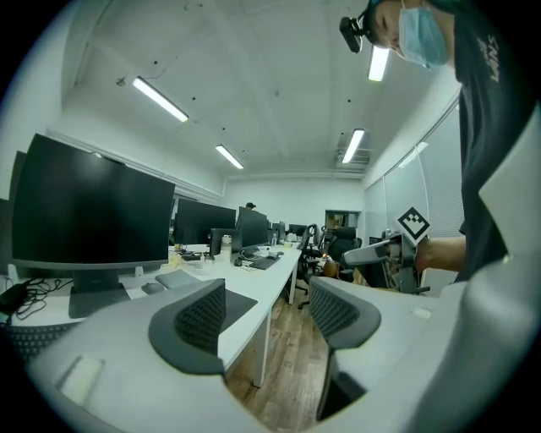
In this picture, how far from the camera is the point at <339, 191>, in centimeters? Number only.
378.8
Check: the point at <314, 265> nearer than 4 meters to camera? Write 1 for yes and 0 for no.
1
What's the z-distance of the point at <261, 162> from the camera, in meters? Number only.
4.523
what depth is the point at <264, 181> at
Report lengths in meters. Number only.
4.571
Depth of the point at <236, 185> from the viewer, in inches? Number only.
191.0
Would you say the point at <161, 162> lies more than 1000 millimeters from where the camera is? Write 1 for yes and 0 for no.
1
